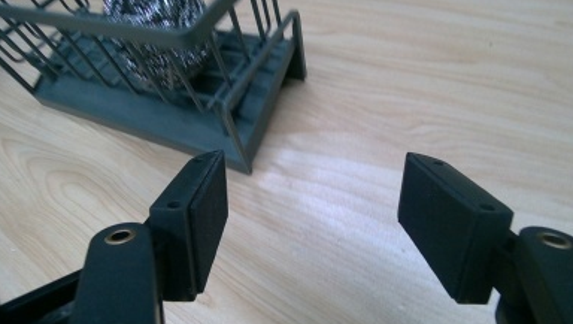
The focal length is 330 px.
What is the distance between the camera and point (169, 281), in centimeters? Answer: 7.4 centimeters.
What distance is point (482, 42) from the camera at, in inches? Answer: 9.7 inches.
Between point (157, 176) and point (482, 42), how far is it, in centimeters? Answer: 26.1 centimeters.
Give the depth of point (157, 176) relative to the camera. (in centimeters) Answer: 22.6 centimeters.
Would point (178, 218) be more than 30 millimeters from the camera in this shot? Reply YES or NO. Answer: YES.
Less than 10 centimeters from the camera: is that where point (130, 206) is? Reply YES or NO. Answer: NO.
